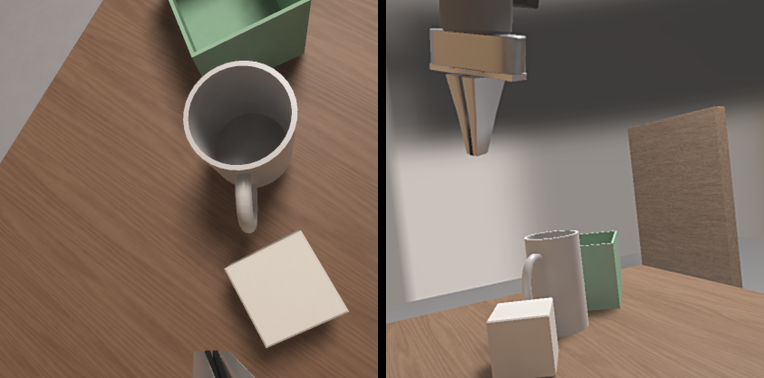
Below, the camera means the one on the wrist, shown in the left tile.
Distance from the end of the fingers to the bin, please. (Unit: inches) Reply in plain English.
The gap from the gripper tips to the bin is around 12.5 in.
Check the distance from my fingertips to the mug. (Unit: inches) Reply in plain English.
The separation between the fingertips and the mug measures 9.7 in.
